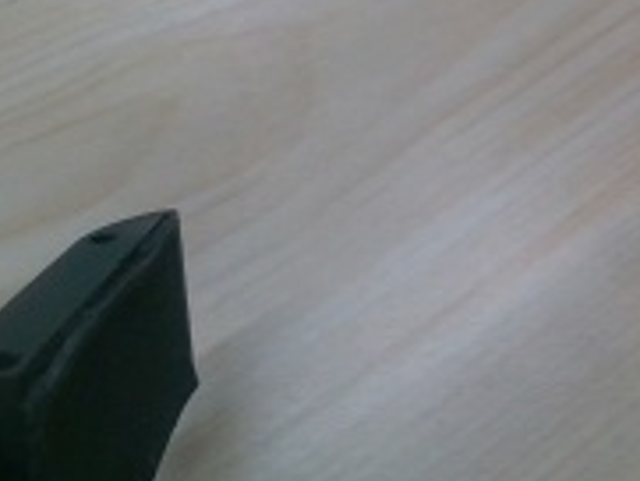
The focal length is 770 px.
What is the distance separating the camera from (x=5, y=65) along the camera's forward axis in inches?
5.83

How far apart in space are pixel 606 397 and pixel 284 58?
0.274 feet

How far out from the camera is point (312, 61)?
5.74 inches

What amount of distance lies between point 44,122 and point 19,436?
3.48 inches

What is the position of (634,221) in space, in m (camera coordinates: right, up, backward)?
(0.054, 0.003, -0.128)

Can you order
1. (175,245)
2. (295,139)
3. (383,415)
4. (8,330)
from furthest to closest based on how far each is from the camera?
(295,139)
(383,415)
(175,245)
(8,330)

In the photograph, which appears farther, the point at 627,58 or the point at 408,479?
the point at 627,58

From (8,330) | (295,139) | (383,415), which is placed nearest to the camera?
(8,330)

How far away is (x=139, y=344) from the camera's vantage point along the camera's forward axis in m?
0.085

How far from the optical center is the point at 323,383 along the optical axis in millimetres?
118

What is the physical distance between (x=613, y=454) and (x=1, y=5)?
0.138 m

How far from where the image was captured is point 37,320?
7.3 centimetres

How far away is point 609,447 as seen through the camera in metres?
0.111

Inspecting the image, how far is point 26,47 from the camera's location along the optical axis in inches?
5.90

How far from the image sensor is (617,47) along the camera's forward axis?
14.5 centimetres

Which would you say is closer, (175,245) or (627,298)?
(175,245)

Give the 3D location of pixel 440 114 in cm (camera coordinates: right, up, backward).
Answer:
(2.2, 2.3, -13.9)

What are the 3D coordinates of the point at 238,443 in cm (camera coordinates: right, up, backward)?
(-1.1, -2.9, -11.5)

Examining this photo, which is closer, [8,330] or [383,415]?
[8,330]

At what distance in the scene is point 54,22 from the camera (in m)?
0.152

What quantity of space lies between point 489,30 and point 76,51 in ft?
0.261
